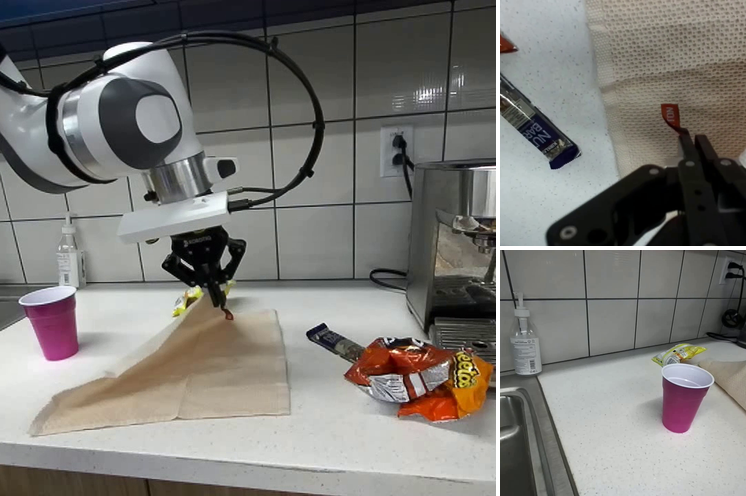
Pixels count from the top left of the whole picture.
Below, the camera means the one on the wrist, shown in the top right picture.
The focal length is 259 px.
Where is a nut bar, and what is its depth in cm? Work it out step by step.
Location: (523, 113)
Opposite edges: (508, 122), (529, 100)
Size in the image = sqrt((529 - 508)^2 + (122 - 100)^2) = 30 px
True size: about 3.5 cm
Depth = focal length * true size / size in the image = 259 * 3.5 / 30 = 30.2 cm
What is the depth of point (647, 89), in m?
0.276
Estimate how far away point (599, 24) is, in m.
0.249
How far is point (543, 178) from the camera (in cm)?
37.4
